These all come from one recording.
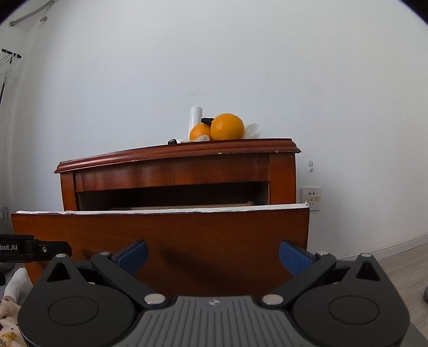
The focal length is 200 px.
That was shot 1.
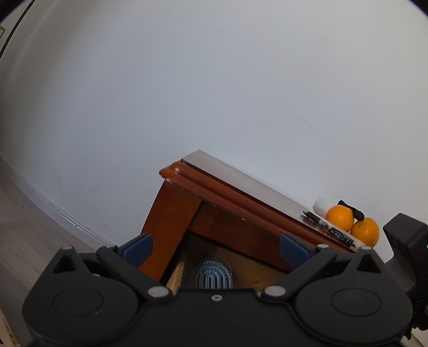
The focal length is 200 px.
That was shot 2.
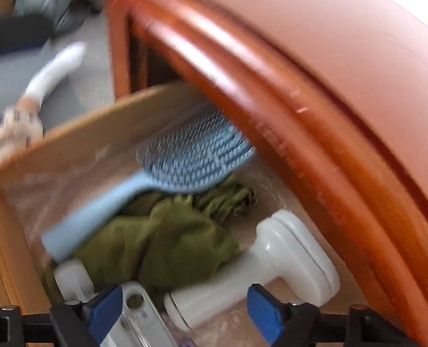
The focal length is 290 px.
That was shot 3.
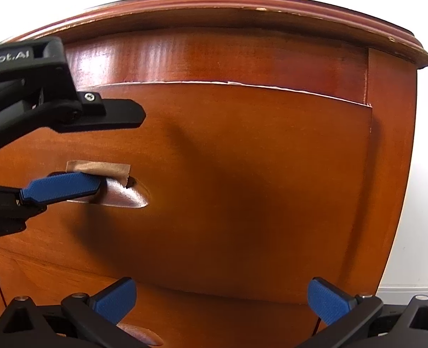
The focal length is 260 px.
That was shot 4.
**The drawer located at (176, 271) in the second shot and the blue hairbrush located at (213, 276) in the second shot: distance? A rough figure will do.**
9 cm

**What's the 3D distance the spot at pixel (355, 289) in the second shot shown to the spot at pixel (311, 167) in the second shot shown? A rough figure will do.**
63 cm

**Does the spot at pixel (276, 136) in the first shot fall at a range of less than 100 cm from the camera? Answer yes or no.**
yes

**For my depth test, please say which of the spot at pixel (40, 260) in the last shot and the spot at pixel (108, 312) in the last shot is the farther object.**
the spot at pixel (40, 260) in the last shot

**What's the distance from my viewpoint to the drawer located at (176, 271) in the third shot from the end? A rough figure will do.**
23 cm

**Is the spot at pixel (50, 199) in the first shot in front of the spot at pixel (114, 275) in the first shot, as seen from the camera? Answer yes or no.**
no

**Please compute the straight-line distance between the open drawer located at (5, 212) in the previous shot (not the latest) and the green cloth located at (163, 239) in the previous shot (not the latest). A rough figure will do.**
13 cm

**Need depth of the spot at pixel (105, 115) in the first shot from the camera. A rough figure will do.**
68 cm

